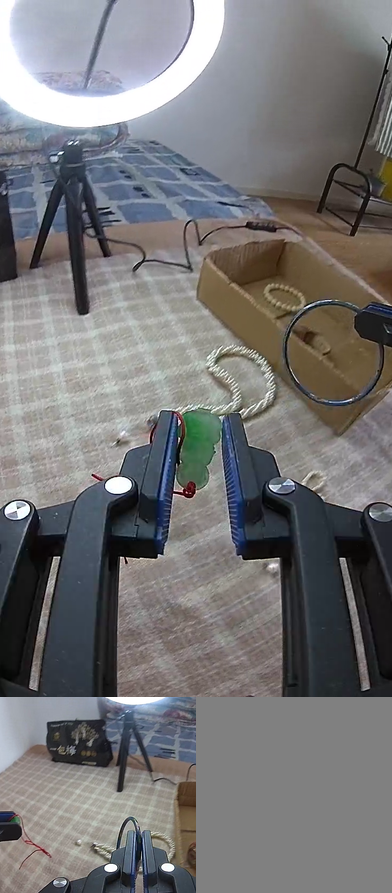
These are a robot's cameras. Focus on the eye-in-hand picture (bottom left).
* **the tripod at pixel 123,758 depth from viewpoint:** 401 millimeters.
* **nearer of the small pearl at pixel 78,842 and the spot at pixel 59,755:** The small pearl at pixel 78,842.
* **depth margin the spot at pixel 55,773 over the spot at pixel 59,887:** 451 millimeters.
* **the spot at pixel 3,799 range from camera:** 436 millimeters.
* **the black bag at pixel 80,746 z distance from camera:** 512 millimeters.
